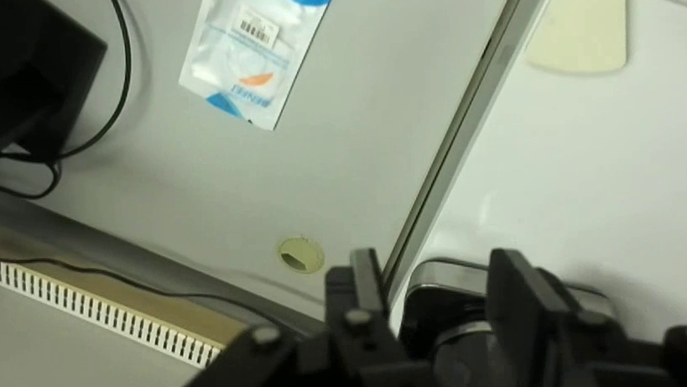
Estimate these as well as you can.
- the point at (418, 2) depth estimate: 26 inches
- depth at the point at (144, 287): 34 inches
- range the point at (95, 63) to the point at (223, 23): 8 inches
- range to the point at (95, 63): 32 inches
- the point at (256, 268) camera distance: 36 inches
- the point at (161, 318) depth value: 33 inches
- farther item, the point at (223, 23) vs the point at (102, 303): the point at (102, 303)
